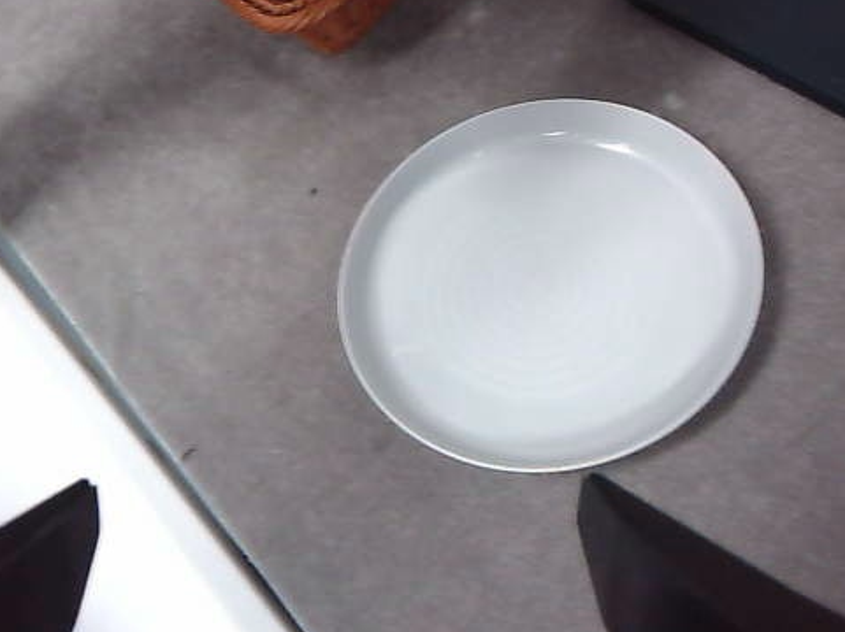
Operator: Give me the width of the plate, please.
Robot: About 18.5 cm, judging by the image.
Operator: Need depth of the plate from the camera.
Robot: Close to 36.7 cm.
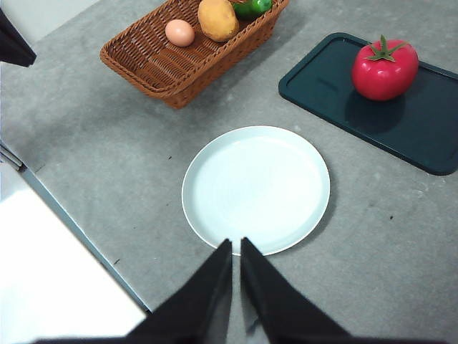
Operator: Need depth of the tray at (413, 125) from the camera.
Robot: Close to 42.0 cm.
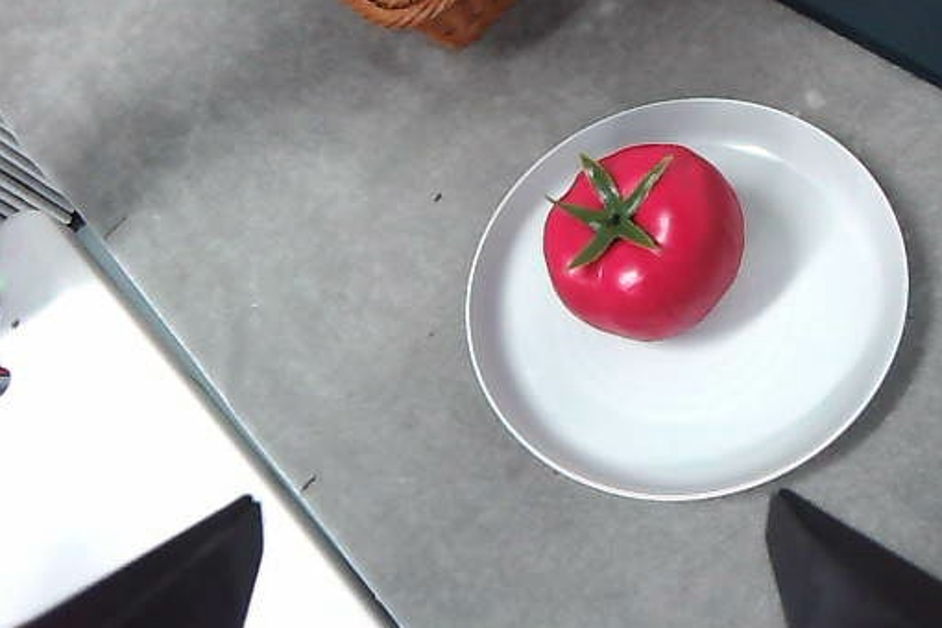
Operator: Need depth of the green calyx from the camera.
Robot: Close to 31.8 cm.
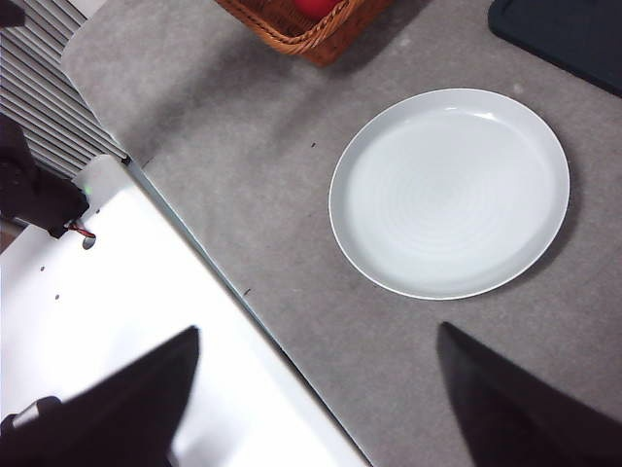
Operator: Need depth of the brown wicker basket from the camera.
Robot: Close to 41.1 cm.
